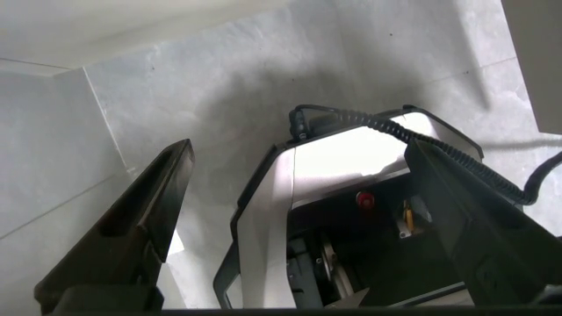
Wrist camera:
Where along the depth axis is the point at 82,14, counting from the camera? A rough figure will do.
I'd say 32 cm.
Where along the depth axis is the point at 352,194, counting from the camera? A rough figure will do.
I'd say 47 cm.
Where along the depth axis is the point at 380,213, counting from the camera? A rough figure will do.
I'd say 49 cm.
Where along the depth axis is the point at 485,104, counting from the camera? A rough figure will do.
I'd say 69 cm.
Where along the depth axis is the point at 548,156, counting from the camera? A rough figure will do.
I'd say 75 cm.
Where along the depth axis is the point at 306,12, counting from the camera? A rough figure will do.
I'd say 58 cm.
